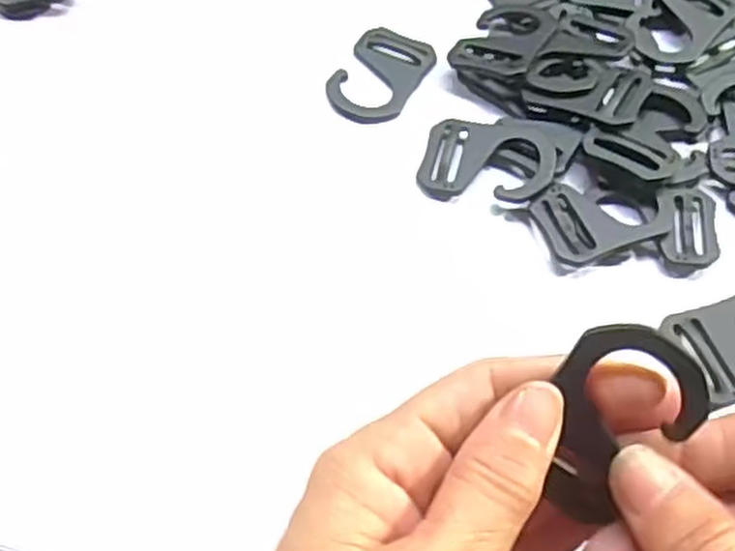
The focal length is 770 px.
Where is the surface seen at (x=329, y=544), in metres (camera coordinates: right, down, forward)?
(-0.008, 0.056, 0.159)

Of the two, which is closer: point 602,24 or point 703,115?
point 703,115

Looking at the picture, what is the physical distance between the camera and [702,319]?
0.263 metres

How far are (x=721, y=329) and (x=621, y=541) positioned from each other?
11.2 centimetres

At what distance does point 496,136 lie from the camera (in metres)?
0.300

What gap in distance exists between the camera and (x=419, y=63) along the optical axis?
1.069 feet

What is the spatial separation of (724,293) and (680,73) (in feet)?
0.349

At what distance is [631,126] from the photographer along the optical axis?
0.293 m

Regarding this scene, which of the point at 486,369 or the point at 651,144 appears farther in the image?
the point at 651,144

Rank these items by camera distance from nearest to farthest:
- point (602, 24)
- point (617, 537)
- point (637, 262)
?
point (617, 537) → point (637, 262) → point (602, 24)

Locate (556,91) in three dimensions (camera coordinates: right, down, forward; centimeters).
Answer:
(7.5, -7.3, 30.7)

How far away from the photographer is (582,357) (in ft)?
0.582

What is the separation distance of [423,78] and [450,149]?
1.67 inches

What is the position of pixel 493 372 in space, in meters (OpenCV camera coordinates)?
(0.030, 0.023, 0.184)

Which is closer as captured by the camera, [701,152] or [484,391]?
[484,391]

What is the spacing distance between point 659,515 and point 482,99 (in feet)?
0.643

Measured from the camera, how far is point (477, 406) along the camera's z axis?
0.592ft

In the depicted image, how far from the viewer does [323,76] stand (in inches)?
12.89

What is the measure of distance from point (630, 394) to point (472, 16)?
21.5 cm

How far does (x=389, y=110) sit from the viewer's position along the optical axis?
317mm

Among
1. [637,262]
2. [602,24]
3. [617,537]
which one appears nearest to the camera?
[617,537]

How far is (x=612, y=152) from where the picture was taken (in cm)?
28.7

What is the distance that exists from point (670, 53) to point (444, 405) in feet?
0.718
